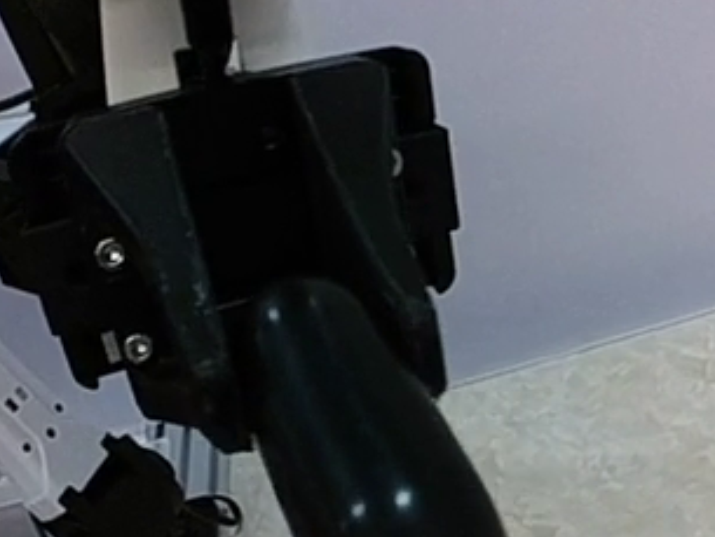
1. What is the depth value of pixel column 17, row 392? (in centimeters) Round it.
46 centimeters
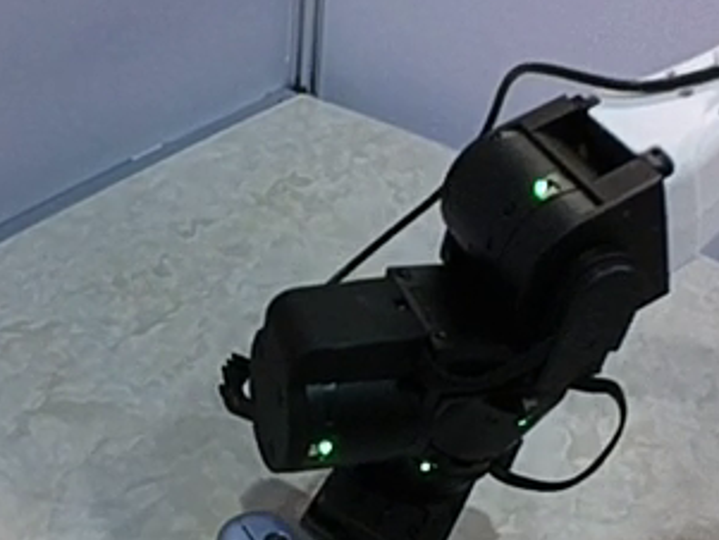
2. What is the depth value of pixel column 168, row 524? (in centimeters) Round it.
47 centimeters
